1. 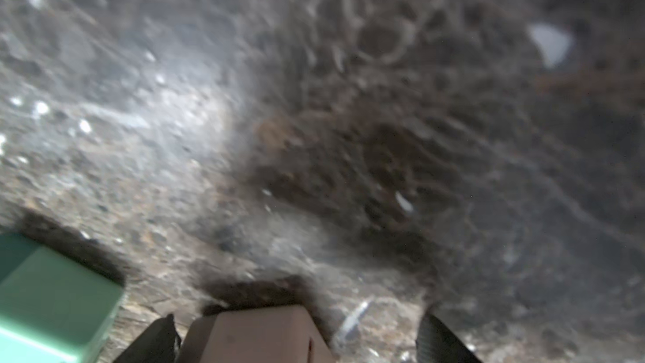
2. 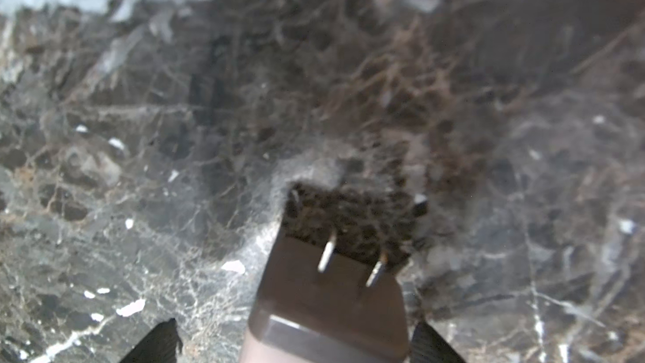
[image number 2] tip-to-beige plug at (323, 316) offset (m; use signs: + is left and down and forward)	-0.008, -0.020, -0.011
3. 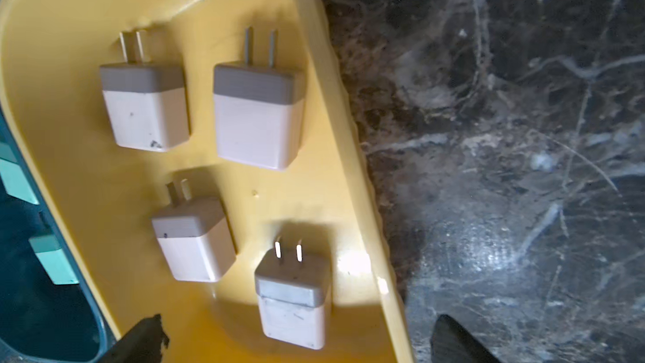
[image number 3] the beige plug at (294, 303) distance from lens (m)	0.169
